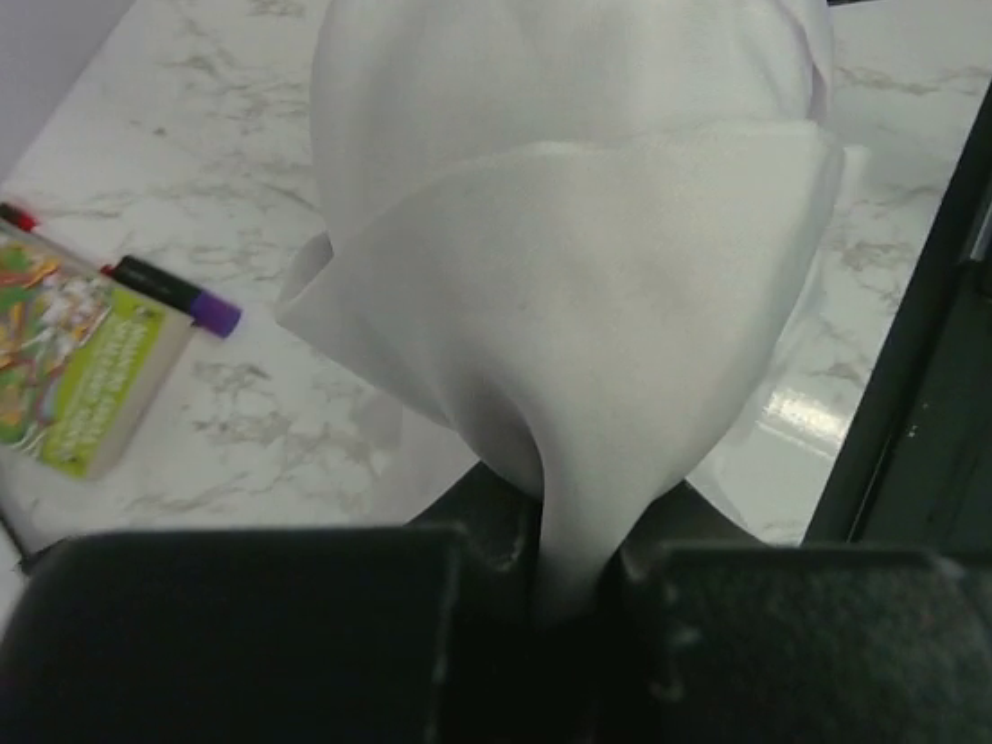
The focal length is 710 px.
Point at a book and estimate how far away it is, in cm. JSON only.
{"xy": [90, 347], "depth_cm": 49.5}
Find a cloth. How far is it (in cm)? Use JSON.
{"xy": [581, 168], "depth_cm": 9.0}
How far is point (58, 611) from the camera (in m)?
0.032
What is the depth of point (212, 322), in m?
0.544
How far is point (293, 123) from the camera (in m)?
0.587
